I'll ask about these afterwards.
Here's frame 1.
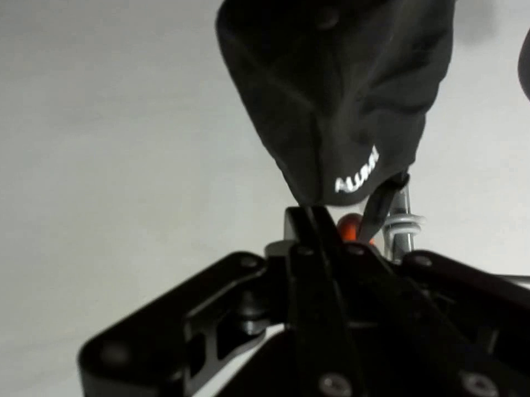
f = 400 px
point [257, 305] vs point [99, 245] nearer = Point [257, 305]
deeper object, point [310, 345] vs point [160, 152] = Point [160, 152]
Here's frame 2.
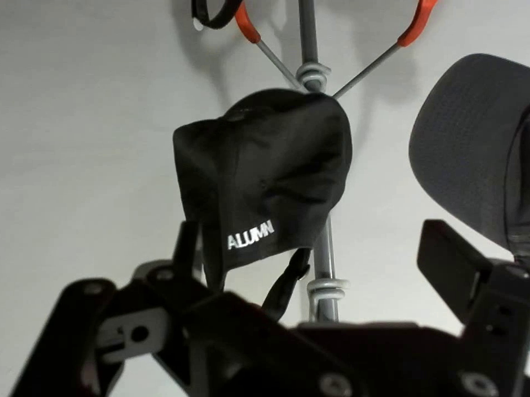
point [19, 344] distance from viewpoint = 662 millimeters
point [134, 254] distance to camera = 725 millimeters
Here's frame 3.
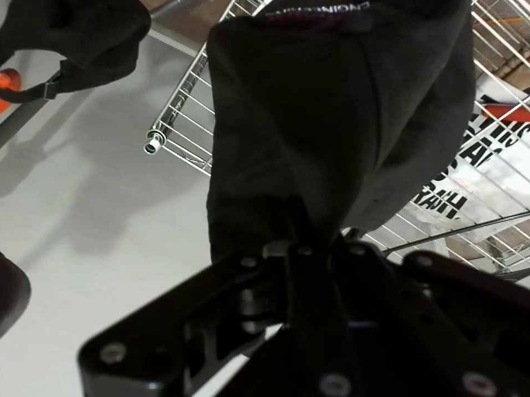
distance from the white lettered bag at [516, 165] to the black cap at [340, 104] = 865 millimeters
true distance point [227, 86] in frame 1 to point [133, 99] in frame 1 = 199 millimeters
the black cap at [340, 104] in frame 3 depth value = 144 millimeters
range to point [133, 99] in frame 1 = 834 millimeters
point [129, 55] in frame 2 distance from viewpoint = 883 millimeters
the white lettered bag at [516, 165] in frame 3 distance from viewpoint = 861 millimeters
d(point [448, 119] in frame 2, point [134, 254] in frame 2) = 575 millimeters
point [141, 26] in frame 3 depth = 495 millimeters
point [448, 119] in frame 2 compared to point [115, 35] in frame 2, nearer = Point [448, 119] in frame 2
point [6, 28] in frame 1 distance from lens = 902 millimeters
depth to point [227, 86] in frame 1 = 832 millimeters
